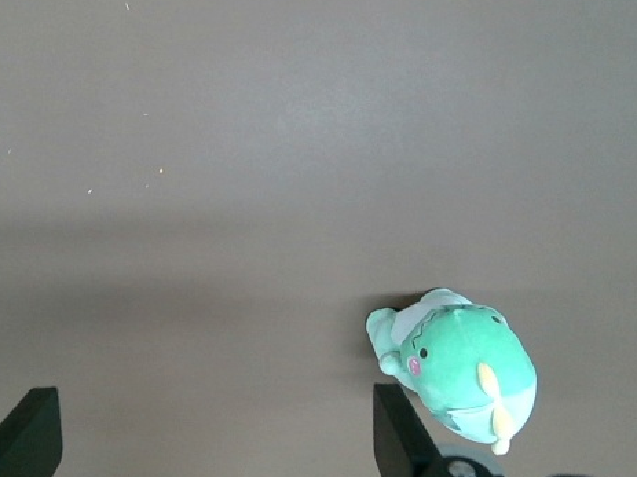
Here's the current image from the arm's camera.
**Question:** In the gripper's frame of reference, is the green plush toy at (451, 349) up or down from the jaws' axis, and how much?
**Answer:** 9.0 centimetres down

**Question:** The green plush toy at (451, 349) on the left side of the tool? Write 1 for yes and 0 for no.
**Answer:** 0

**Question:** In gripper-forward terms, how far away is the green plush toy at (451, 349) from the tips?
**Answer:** ~25.4 centimetres

